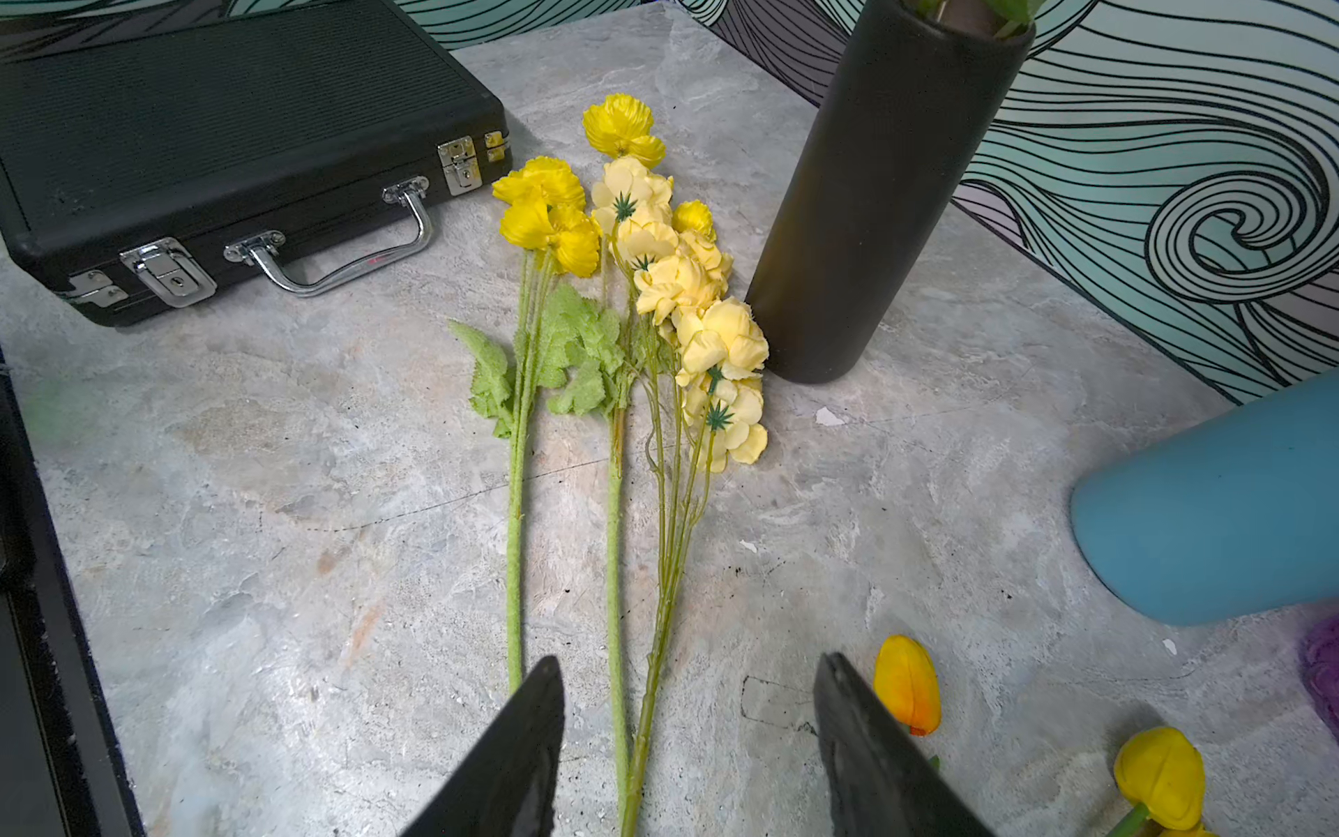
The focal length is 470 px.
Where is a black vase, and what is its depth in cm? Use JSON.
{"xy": [923, 79], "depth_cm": 20.3}
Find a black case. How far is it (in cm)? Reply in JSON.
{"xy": [220, 132], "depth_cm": 31.5}
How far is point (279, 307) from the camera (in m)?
0.331
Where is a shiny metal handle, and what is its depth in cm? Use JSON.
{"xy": [258, 248], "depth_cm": 31.6}
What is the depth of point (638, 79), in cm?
55.4
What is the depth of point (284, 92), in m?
0.343
